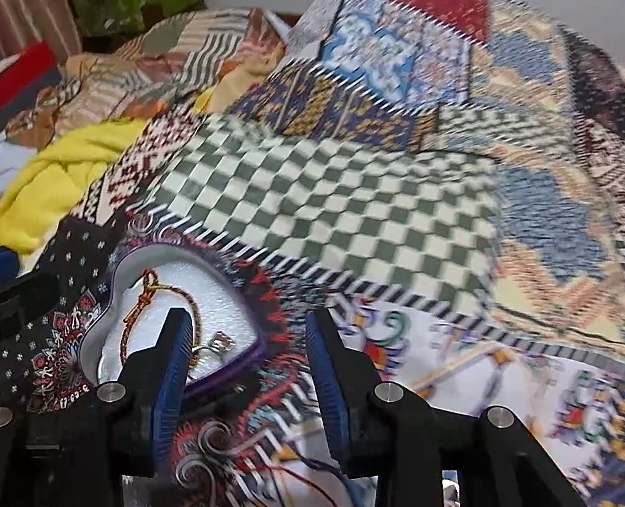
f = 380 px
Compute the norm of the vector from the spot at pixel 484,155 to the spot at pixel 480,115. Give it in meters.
about 0.127 m
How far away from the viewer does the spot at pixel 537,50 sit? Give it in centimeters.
about 47.7 cm
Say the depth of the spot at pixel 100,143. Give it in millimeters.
about 368 mm
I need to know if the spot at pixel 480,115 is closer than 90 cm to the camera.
yep
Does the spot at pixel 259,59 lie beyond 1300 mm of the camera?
nope
